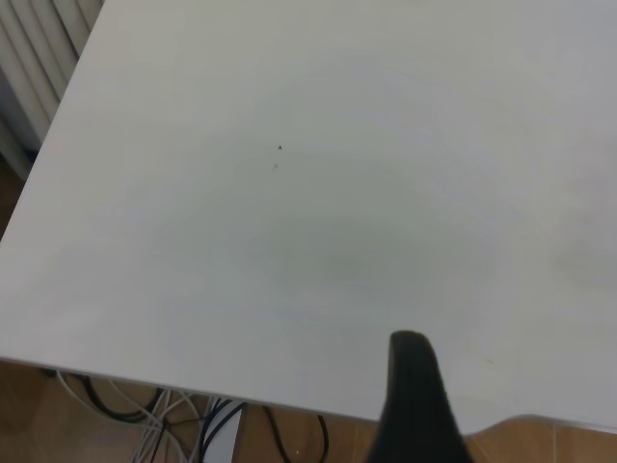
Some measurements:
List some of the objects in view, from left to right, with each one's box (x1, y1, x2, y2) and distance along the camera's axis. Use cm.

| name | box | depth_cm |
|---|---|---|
| white radiator | [0, 0, 104, 178] | 94.0 |
| black cable | [76, 375, 163, 423] | 164.1 |
| black cable | [199, 399, 231, 462] | 159.7 |

